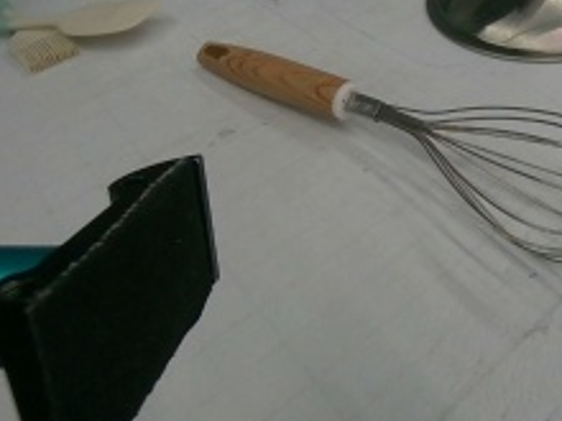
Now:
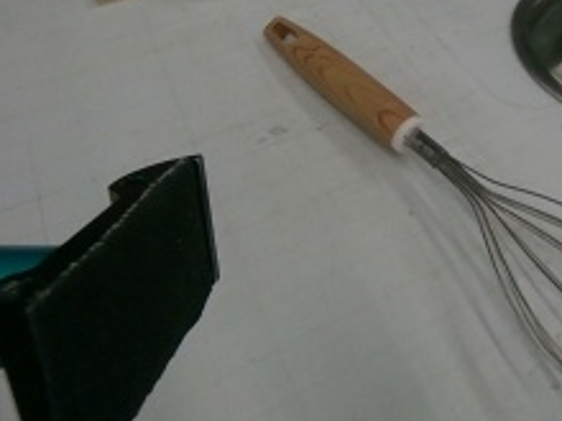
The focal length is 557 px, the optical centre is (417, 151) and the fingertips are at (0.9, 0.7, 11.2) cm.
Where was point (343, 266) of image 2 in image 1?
[309, 225]
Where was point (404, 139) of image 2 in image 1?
[343, 103]
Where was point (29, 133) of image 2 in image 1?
out of view
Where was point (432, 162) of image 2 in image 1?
[374, 115]
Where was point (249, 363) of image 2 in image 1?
[232, 326]
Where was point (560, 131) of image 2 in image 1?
[490, 77]
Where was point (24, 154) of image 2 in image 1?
out of view
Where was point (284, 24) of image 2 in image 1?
[215, 45]
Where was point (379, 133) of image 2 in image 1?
[320, 106]
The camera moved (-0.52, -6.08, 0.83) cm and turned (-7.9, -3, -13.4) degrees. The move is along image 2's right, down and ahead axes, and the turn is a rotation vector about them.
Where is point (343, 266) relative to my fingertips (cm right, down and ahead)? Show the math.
Match in image 1: (309, 225)
Lens distortion: small
With the camera's turn undone = (309, 225) rotated by (7.9, 3, 13.4) degrees = (334, 125)
Disparity in y = 125 - 266 = -141 px
Pixels from centre = 125 - 151 = -26 px
Depth = (focal length * move down - pixels from centre * move ahead) / disparity = (557 * (-6.08) - (-26) * 0.83) / (-141) = (-3386.56 - (-21.58)) / (-141) = -3364.98 / (-141) = 23.9 cm
Right of the camera = (x - centre x) * depth / focal length = (343 - 417) * 23.9 / 557 = -3.2 cm
Down from the camera = (y - centre y) * depth / focal length = (266 - 151) * 23.9 / 557 = 4.9 cm
Offset = (right, down, depth) - fingertips = (-3.2, 4.9, 23.9) - (0.9, 0.7, 11.2) = (-4.1, 4.2, 12.7) cm
Between the fingers? no
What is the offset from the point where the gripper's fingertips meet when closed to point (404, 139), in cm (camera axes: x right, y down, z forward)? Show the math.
Match in image 1: (343, 103)
Lens distortion: small
With the camera's turn undone = (343, 103) rotated by (7.9, 3, 13.4) degrees = (393, 12)
Disparity in y = 12 - 139 = -127 px
Pixels from centre = 12 - 151 = -139 px
Depth = (focal length * move down - pixels from centre * move ahead) / disparity = (557 * (-6.08) - (-139) * 0.83) / (-127) = (-3386.56 - (-115.37)) / (-127) = -3271.19 / (-127) = 25.8 cm
Right of the camera = (x - centre x) * depth / focal length = (404 - 417) * 25.8 / 557 = -0.6 cm
Down from the camera = (y - centre y) * depth / focal length = (139 - 151) * 25.8 / 557 = -0.6 cm
Offset = (right, down, depth) - fingertips = (-0.6, -0.6, 25.8) - (0.9, 0.7, 11.2) = (-1.5, -1.3, 14.6) cm
Between the fingers? no
